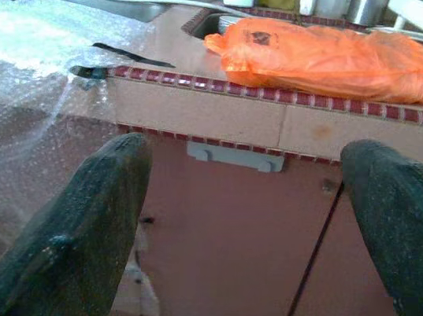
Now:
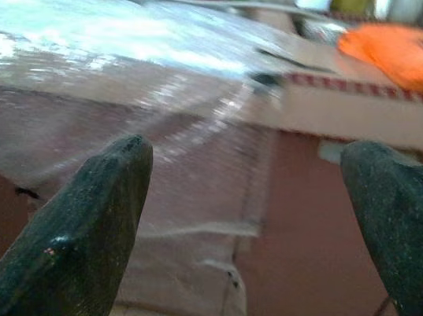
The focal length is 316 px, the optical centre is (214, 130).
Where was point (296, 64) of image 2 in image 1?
[135, 58]
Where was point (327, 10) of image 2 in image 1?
[252, 7]
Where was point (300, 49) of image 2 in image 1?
[163, 44]
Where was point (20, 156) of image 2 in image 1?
out of view
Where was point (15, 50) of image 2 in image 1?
out of view
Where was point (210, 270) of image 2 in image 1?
hidden
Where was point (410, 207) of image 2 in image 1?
on the gripper
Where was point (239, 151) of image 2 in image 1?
[85, 147]
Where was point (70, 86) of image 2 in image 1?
out of view
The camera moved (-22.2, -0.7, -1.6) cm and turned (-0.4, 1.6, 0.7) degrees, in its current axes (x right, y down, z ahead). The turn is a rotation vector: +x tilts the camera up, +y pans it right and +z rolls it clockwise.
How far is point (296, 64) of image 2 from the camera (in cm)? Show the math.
Match in image 1: (135, 58)
Lens distortion: small
Corrected for the turn = (135, 58) rotated by (0.4, -1.6, -0.7) degrees = (125, 56)
Shift in x = 125 − 296 = -171 px
Pixels from centre = 125 − 214 = -89 px
Depth = (focal length × move right − pixels from centre × move ahead) / shift = (316 × (-22.2) − (-89) × (-1.6)) / (-171) = (-7015.2 − 142.4) / (-171) = -7157.6 / (-171) = 41.9 cm
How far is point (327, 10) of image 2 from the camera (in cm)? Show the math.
Match in image 1: (252, 7)
Lens distortion: small
Corrected for the turn = (252, 7) rotated by (0.4, -1.6, -0.7) degrees = (242, 4)
Shift in x = 242 − 327 = -85 px
Pixels from centre = 242 − 214 = 28 px
Depth = (focal length × move right − pixels from centre × move ahead) / shift = (316 × (-22.2) − 28 × (-1.6)) / (-85) = (-7015.2 − (-44.8)) / (-85) = -6970.4 / (-85) = 82.0 cm
